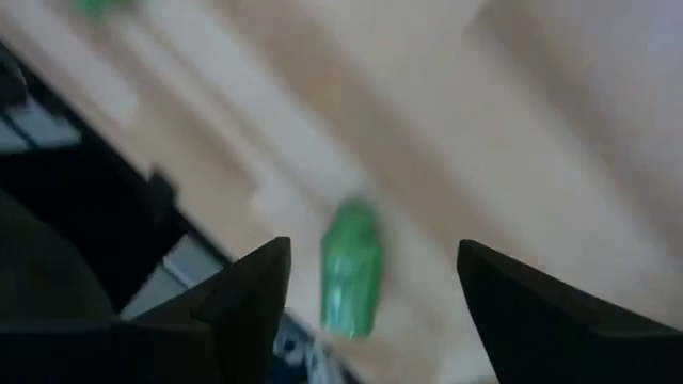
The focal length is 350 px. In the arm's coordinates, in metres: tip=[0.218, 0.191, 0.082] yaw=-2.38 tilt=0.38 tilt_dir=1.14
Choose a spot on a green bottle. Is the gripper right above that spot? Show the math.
Green bottle: at (352, 267)
Going straight down, the gripper lands at: (422, 151)
Error right in the picture ≈ -0.030 m
Error up in the picture ≈ -0.067 m
Picture right, in the arm's axes = (cos(yaw), sin(yaw)) = (cos(-2.38), sin(-2.38)) = (-0.724, -0.690)
Picture up, in the arm's axes = (-sin(yaw), cos(yaw)) = (0.690, -0.724)
Move = error right × picture right + error up × picture up = -0.030 × (-0.724, -0.690) + (-0.067) × (0.690, -0.724) = (-0.025, 0.069) m
Goal = tip + move = (0.218, 0.191) + (-0.025, 0.069) = (0.193, 0.260) m
Distance to move = √((-0.025)² + 0.069²) = 0.073 m
Lined up (within 0.02 m)? 0.073 ≥ 0.02, so no
